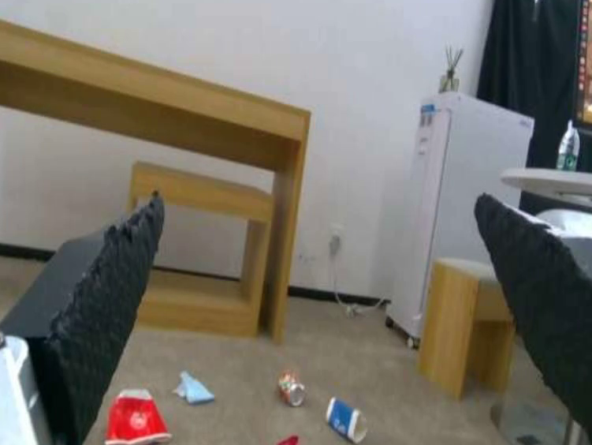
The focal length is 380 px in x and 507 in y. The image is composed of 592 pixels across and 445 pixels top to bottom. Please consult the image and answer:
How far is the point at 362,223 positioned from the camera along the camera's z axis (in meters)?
2.44

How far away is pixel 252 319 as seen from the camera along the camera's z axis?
1.65 m

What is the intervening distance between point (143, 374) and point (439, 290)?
122.2 centimetres

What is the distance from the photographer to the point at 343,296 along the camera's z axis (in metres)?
2.45

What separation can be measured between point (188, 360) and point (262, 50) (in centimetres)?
136.8

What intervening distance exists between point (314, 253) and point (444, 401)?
1041 mm

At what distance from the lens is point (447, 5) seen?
2.48 m

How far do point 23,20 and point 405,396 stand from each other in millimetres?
2143

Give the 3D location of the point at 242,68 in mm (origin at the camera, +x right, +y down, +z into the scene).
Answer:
(-307, -649, 2105)

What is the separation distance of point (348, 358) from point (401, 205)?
3.574ft

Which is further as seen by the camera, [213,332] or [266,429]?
[213,332]

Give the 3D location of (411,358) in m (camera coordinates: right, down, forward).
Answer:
(0.560, 0.501, 1.870)

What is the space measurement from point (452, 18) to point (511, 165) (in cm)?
95.3

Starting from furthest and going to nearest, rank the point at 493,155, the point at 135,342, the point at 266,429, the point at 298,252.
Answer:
the point at 298,252, the point at 493,155, the point at 135,342, the point at 266,429

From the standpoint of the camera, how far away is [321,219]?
235.1 cm

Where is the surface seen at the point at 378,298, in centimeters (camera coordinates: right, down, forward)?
(54.5, 38.1, 253.9)

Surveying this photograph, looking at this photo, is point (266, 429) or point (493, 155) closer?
point (266, 429)

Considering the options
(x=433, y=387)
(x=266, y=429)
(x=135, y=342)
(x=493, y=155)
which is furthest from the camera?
(x=493, y=155)

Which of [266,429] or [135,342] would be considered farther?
[135,342]

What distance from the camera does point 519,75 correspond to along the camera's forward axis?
8.806ft

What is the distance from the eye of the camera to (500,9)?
8.399ft

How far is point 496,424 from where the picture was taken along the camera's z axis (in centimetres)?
144.6

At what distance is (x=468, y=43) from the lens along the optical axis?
2.56 metres
